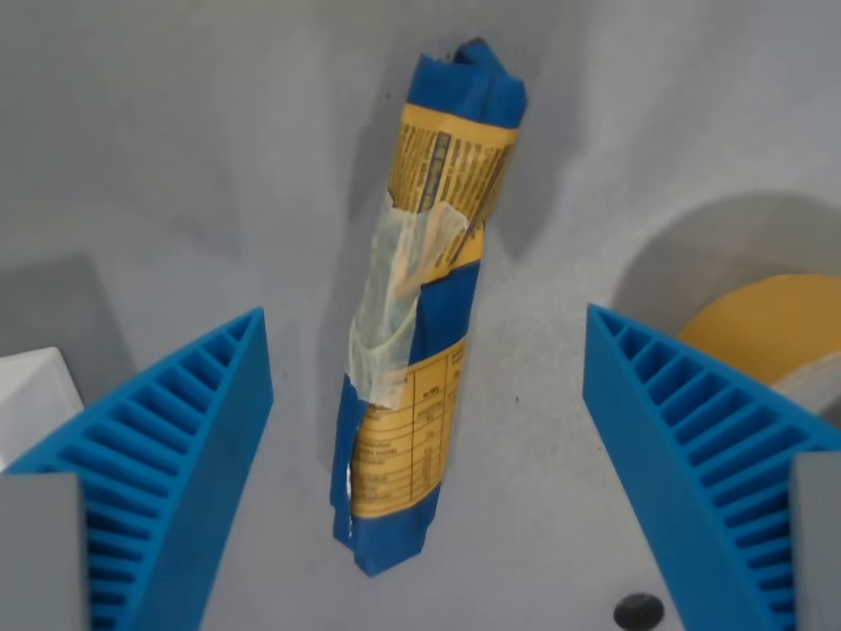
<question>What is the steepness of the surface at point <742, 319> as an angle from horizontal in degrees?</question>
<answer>89°</answer>
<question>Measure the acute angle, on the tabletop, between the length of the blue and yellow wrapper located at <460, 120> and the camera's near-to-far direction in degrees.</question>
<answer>8°</answer>
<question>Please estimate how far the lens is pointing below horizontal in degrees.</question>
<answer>69°</answer>
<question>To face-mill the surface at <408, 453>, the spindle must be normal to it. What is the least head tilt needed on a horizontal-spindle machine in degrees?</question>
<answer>50°</answer>
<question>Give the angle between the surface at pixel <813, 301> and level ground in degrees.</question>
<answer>88°</answer>
